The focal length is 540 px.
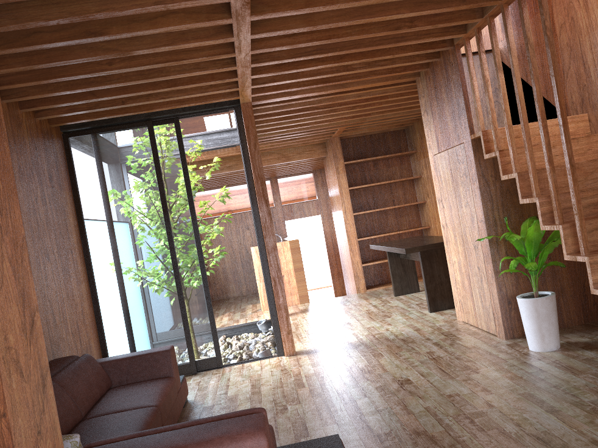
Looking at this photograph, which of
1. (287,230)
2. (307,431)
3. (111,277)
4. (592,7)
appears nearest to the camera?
(307,431)

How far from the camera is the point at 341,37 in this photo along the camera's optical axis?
351 centimetres

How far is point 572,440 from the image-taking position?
2362 mm

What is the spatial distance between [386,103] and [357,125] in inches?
43.4

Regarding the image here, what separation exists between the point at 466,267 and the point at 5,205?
3.91 meters

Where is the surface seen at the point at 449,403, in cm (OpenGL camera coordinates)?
(86, -102, -305)

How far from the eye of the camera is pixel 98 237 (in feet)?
15.5

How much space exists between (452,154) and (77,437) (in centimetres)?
363

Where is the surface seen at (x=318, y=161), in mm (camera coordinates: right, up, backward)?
(333, 1041, -9051)

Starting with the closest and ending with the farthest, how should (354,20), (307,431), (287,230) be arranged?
(307,431), (354,20), (287,230)

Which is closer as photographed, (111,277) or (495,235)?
(495,235)

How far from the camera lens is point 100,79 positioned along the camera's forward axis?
3649 millimetres

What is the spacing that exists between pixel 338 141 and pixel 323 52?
4072 millimetres

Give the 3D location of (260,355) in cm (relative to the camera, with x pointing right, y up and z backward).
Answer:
(-35, -123, -503)

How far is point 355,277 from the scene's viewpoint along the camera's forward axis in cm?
783

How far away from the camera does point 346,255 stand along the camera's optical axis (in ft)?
26.8

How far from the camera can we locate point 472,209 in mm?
4291

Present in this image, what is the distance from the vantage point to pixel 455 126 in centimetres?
435

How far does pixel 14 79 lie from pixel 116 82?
1.98ft

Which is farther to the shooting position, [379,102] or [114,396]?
[379,102]

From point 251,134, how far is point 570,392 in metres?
3.20

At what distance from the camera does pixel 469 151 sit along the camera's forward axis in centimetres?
416

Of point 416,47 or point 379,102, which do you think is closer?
point 416,47
